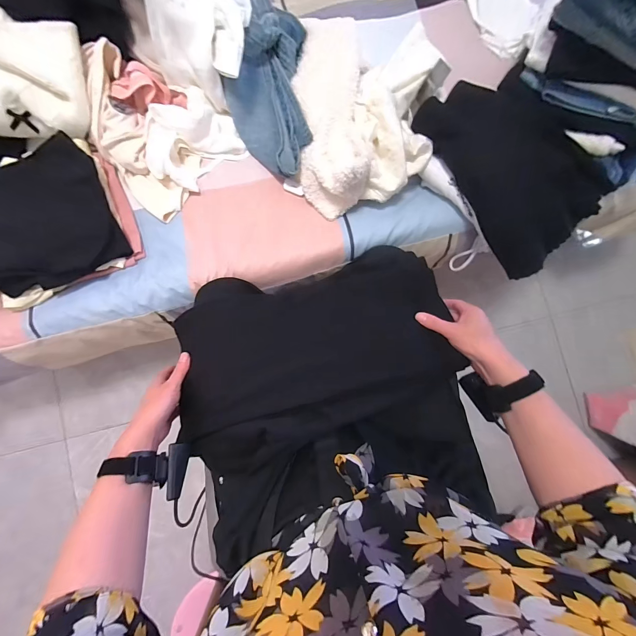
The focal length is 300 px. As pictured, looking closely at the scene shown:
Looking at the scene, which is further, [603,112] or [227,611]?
[603,112]

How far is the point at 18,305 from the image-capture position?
550 millimetres

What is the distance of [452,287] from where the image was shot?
1.22m

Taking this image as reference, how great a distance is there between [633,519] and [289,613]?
0.32 meters

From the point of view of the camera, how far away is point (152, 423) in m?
0.41

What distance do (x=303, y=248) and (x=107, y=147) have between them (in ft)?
1.39

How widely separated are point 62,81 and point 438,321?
752mm

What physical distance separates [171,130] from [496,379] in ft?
2.30

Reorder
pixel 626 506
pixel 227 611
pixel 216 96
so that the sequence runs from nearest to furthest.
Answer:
pixel 227 611
pixel 626 506
pixel 216 96

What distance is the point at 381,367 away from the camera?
483mm

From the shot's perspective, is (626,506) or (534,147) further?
(534,147)

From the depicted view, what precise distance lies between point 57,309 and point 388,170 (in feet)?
2.20

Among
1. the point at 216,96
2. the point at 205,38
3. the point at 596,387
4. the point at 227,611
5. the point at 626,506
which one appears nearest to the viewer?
the point at 227,611

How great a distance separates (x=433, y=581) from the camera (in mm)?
226

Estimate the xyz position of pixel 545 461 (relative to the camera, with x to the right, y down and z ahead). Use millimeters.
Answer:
(260, 165, 348)

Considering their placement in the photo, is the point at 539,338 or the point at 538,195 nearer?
the point at 538,195

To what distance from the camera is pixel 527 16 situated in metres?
0.68

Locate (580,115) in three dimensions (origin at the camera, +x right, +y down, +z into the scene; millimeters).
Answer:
(479, -368, 555)

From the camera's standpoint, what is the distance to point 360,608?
0.708ft

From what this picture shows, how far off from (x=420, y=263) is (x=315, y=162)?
0.28 metres

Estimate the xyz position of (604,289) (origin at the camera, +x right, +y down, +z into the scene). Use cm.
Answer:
(99.5, -10.0, 105.8)

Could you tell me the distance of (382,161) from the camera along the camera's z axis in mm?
573

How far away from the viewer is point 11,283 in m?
0.53
